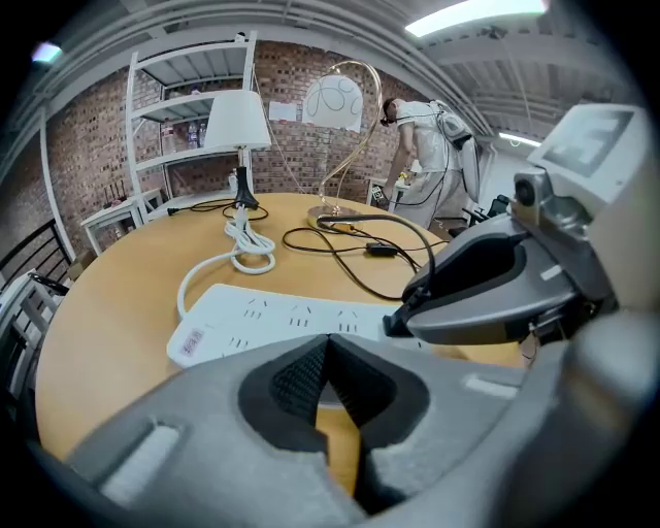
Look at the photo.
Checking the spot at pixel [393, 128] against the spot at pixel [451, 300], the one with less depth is the spot at pixel [451, 300].
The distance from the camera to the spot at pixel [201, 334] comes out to 10cm.
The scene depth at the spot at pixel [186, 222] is 35cm.
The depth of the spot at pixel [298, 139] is 151cm.
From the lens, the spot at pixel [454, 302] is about 8cm away.
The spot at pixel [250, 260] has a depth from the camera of 23cm.
